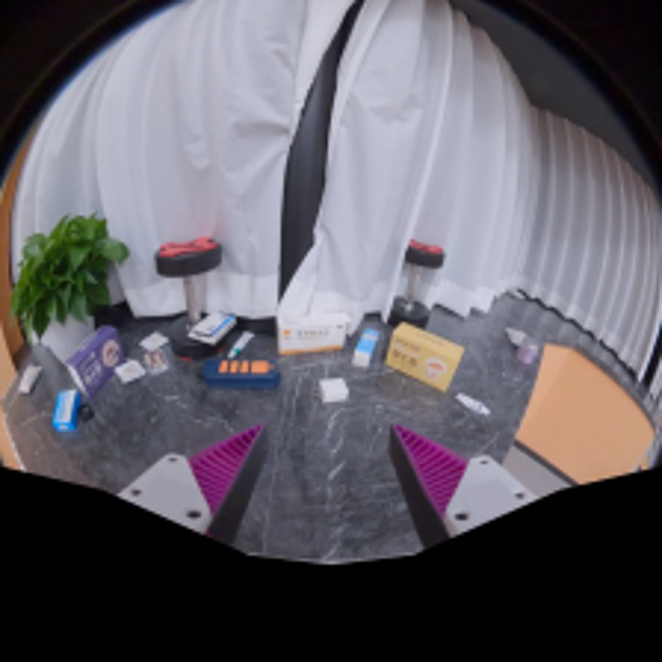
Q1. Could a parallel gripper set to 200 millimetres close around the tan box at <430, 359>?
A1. yep

